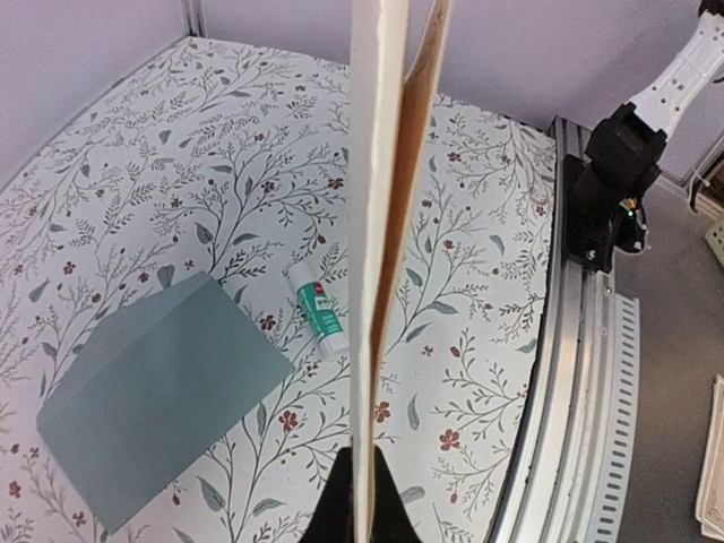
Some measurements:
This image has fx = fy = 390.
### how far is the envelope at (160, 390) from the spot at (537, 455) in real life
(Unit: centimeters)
32.9

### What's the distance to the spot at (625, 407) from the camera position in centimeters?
30.8

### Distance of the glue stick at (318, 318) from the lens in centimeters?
31.5

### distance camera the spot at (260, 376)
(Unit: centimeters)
30.4

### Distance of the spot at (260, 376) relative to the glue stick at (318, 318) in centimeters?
6.8

